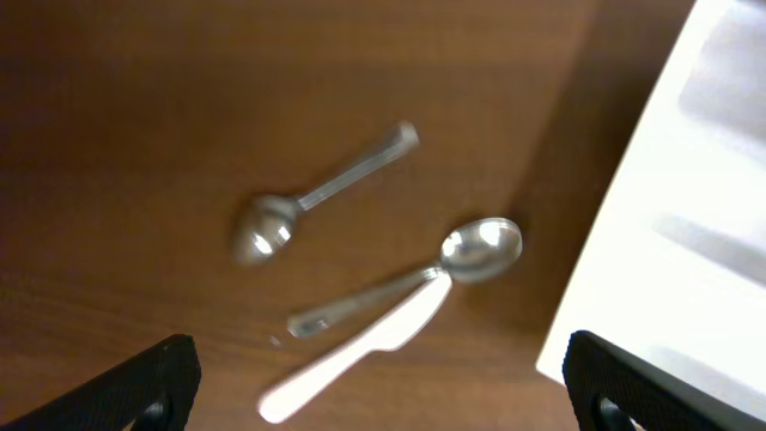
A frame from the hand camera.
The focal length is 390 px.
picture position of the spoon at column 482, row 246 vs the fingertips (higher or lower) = higher
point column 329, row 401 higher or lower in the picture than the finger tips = lower
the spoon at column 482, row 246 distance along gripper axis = 20.1 cm
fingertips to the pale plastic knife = 21.5 cm
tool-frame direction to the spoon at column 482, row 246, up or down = down
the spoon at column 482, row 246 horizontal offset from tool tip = right 8.0 cm
